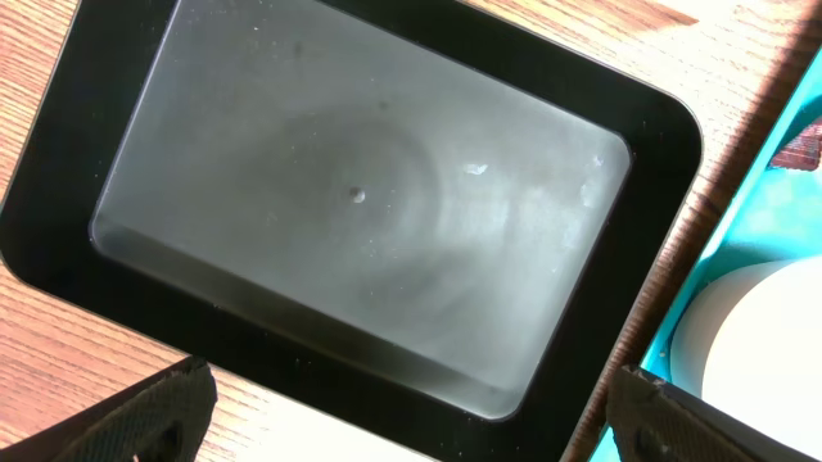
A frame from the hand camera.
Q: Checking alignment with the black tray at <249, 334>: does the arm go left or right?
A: Left
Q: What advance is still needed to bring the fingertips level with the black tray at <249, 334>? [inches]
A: 4.0 inches
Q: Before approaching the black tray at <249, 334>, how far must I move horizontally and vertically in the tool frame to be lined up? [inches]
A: Left by 3.3 inches, then down by 2.8 inches
